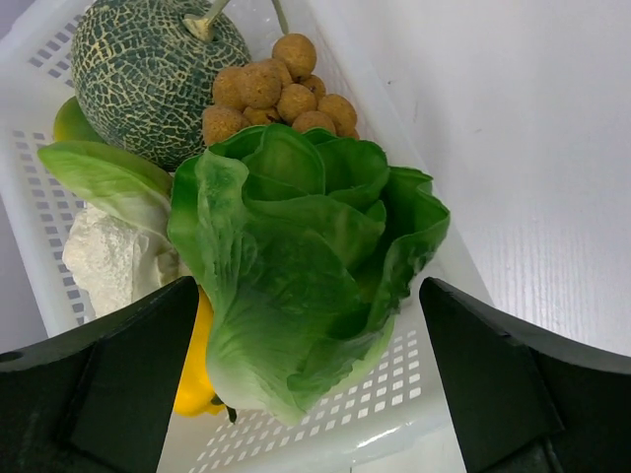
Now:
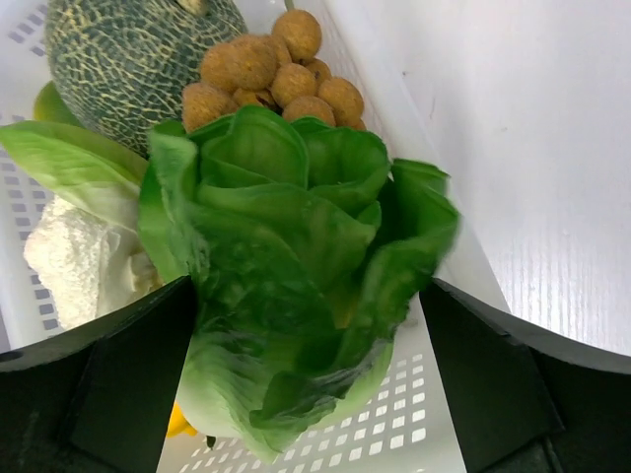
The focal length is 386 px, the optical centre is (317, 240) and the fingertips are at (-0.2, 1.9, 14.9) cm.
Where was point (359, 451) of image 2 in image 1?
[366, 410]
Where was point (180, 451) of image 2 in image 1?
[205, 429]
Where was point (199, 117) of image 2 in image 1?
[219, 135]
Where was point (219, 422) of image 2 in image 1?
[247, 395]
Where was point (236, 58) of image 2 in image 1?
[247, 83]
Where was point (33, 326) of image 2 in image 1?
[68, 323]
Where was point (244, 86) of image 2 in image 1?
[254, 106]
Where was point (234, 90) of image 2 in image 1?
[243, 108]
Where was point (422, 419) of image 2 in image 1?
[417, 380]
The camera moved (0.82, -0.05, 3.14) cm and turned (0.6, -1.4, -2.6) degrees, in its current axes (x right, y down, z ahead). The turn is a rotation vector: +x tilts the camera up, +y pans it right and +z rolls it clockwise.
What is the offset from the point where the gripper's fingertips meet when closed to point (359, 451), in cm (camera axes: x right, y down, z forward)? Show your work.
Match in image 1: (366, 410)
Lens distortion: small
With the camera's turn undone = (366, 410) rotated by (-0.6, 1.4, 2.6) degrees = (368, 418)
Disparity in y = 418 − 451 = -33 px
Pixels from centre = 418 − 240 = 178 px
Depth = (focal length × move down − pixels from centre × move ahead) ÷ disparity = (386 × (-0.05) − 178 × 3.14) ÷ (-33) = (-19.3 − 558.92) ÷ (-33) = -578.22 ÷ (-33) = 17.5 cm
Right of the camera = (x − centre x) × depth ÷ focal length = (359 − 317) × 17.5 ÷ 386 = 1.9 cm
Down from the camera = (y − centre y) × depth ÷ focal length = (451 − 240) × 17.5 ÷ 386 = 9.6 cm
From the fingertips = (right, down, depth) − fingertips = (1.9, 9.6, 17.5) − (-0.2, 1.9, 14.9) = (2.1, 7.7, 2.6) cm
Between the fingers? no
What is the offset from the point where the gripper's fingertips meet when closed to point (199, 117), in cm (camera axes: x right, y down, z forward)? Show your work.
Match in image 1: (219, 135)
Lens distortion: small
With the camera's turn undone = (219, 135) rotated by (-0.6, 1.4, 2.6) degrees = (234, 136)
Disparity in x = 234 − 199 = 35 px
Pixels from centre = 234 − 317 = -83 px
Depth = (focal length × move right − pixels from centre × move ahead) ÷ disparity = (386 × 0.82 − (-83) × 3.14) ÷ 35 = (316.52 − (-260.62)) ÷ 35 = 577.14 ÷ 35 = 16.5 cm
Right of the camera = (x − centre x) × depth ÷ focal length = (199 − 317) × 16.5 ÷ 386 = -5.0 cm
Down from the camera = (y − centre y) × depth ÷ focal length = (117 − 240) × 16.5 ÷ 386 = -5.3 cm
From the fingertips = (right, down, depth) − fingertips = (-5.0, -5.3, 16.5) − (-0.2, 1.9, 14.9) = (-4.8, -7.2, 1.6) cm
Between the fingers? no
